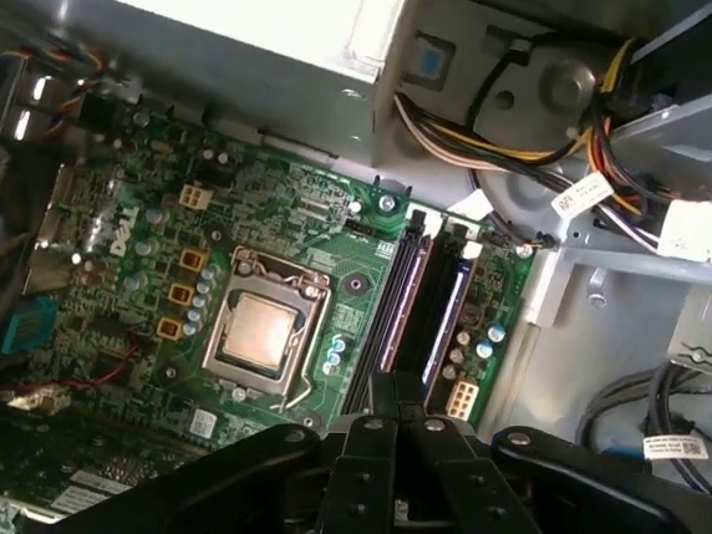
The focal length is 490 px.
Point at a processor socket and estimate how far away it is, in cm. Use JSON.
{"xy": [271, 313], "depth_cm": 24.5}
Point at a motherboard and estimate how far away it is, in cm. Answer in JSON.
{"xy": [227, 284], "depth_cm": 24.8}
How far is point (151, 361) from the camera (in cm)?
25.3
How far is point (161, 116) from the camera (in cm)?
24.9
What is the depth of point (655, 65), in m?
0.189
